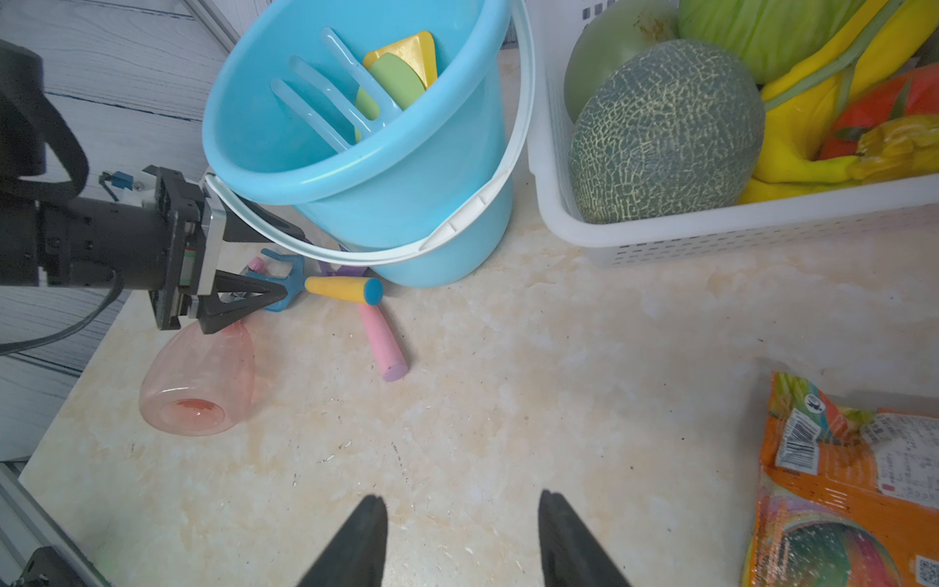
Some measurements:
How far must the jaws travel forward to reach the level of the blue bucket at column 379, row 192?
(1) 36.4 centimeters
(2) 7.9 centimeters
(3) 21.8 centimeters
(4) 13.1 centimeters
(4) 13.1 centimeters
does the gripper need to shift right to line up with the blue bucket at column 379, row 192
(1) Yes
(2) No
(2) No
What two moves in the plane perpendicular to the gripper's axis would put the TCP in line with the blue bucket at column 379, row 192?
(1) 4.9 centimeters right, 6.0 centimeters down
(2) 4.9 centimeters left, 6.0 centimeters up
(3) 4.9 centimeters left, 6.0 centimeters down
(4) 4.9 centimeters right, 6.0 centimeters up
(2) 4.9 centimeters left, 6.0 centimeters up
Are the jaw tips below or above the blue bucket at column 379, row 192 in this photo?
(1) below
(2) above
(1) below
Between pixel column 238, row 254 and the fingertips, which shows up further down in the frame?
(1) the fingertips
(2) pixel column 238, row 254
(1) the fingertips
